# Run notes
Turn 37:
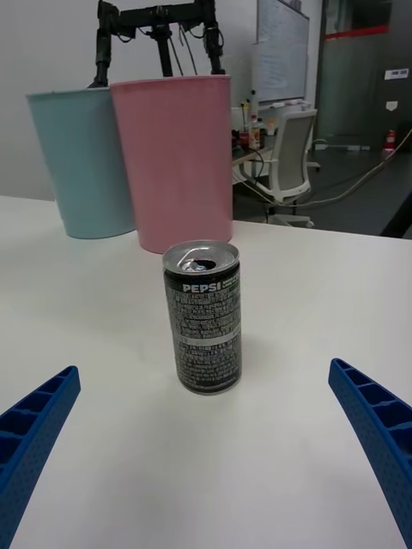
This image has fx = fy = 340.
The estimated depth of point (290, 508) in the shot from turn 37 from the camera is 176mm.
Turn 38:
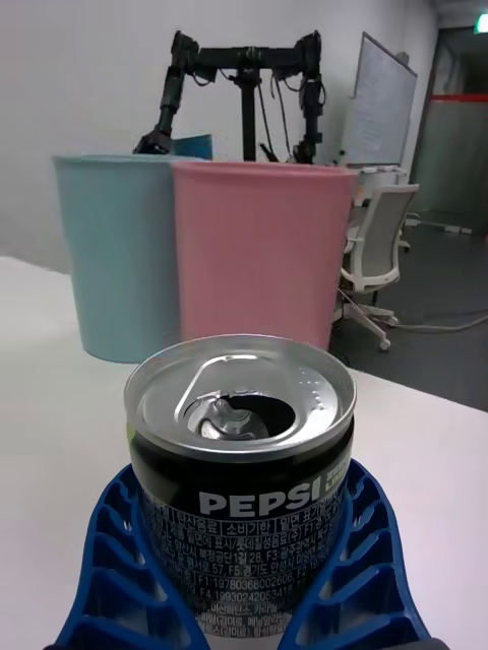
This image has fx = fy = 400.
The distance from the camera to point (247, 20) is 2252mm.
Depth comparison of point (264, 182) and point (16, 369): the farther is point (16, 369).
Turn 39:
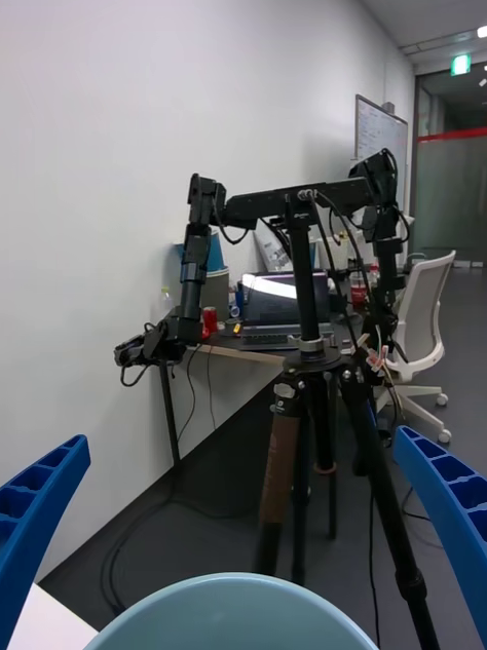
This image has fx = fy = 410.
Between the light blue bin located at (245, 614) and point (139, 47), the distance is 1868mm.
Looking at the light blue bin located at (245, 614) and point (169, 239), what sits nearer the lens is the light blue bin located at (245, 614).
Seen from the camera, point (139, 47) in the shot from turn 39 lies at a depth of 1557mm.
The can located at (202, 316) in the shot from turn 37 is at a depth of 218mm.
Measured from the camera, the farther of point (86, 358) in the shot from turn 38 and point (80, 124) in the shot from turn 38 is point (80, 124) in the shot from turn 38.
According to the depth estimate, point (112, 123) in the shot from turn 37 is 502mm from the camera.
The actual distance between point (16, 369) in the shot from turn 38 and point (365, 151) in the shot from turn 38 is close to 3718mm.
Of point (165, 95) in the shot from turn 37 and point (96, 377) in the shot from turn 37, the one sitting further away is point (165, 95) in the shot from turn 37.
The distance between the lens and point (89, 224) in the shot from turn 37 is 560mm.
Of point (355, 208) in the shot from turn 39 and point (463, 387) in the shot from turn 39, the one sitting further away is point (463, 387) in the shot from turn 39.
